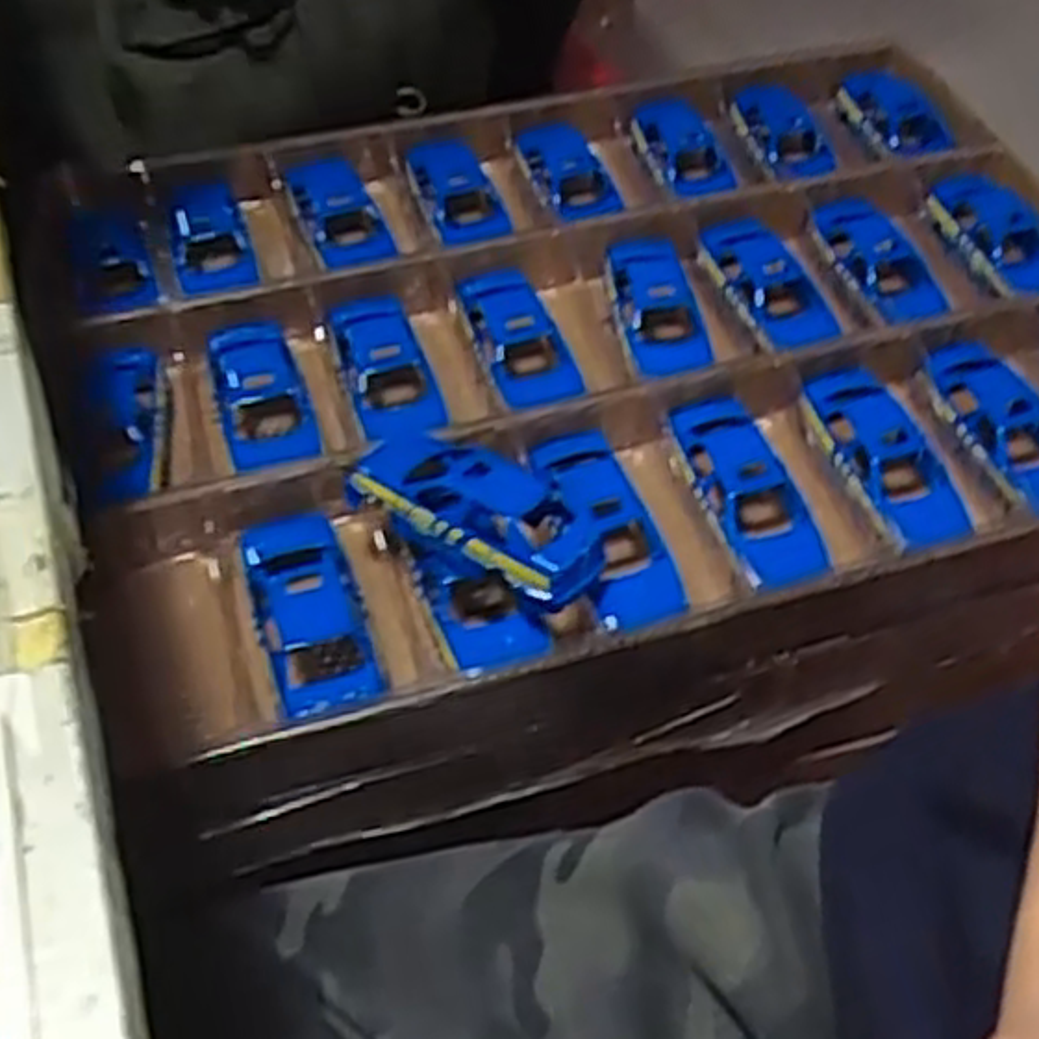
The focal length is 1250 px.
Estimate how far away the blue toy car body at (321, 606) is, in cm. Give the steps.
Opposite edges: (283, 518), (341, 712)
Real size ≈ 9.7 cm
Size in pixels = √((341 − 283)² + (712 − 518)²) = 202 px
Depth = focal length × real size ÷ size in pixels = 1250 × 9.7 ÷ 202 = 60.0 cm
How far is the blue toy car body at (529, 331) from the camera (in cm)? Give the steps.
Opposite edges: (481, 274), (550, 405)
Real size ≈ 8.8 cm
Size in pixels = √((550 − 481)² + (405 − 274)²) = 148 px
Depth = focal length × real size ÷ size in pixels = 1250 × 8.8 ÷ 148 = 74.3 cm
